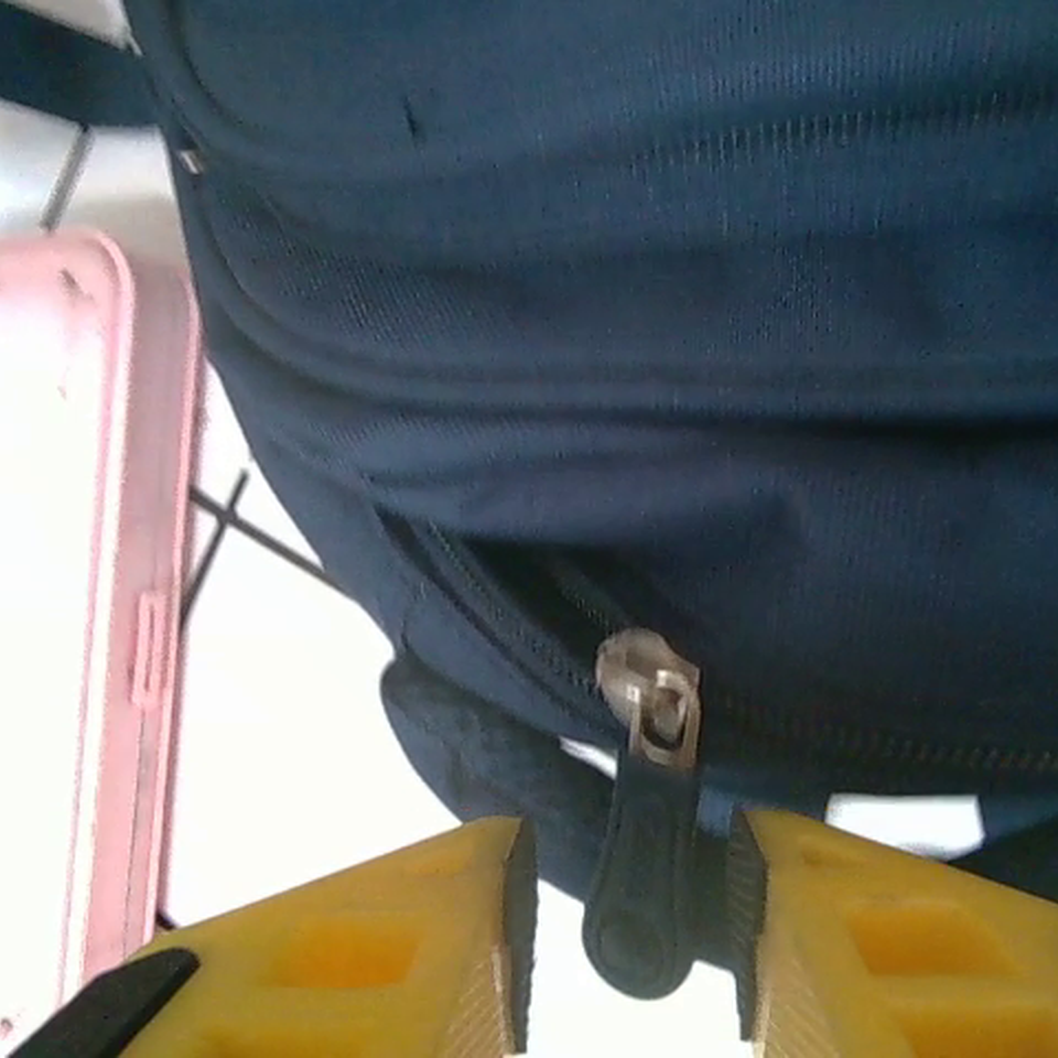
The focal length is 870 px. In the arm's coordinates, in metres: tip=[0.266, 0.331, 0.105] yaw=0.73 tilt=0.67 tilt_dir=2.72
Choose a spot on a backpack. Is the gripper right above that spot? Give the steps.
Backpack: at (785, 402)
Going straight down, the gripper lands at: (635, 856)
Offset right in the picture: about 0.019 m
Offset up in the picture: about 0.049 m
Picture right, in the arm's axes = (cos(yaw), sin(yaw)) = (cos(0.73), sin(0.73)) = (0.745, 0.667)
Picture up, in the arm's axes = (-sin(yaw), cos(yaw)) = (-0.667, 0.745)
Move = offset right * picture right + offset up * picture up = 0.019 * (0.745, 0.667) + 0.049 * (-0.667, 0.745) = (-0.019, 0.049) m
New position = tip + move = (0.266, 0.331) + (-0.019, 0.049) = (0.247, 0.380) m
Distance to move = sqrt((-0.019)^2 + 0.049^2) = 0.053 m
Lined up (within 0.02 m)? 0.053 >= 0.02, so no
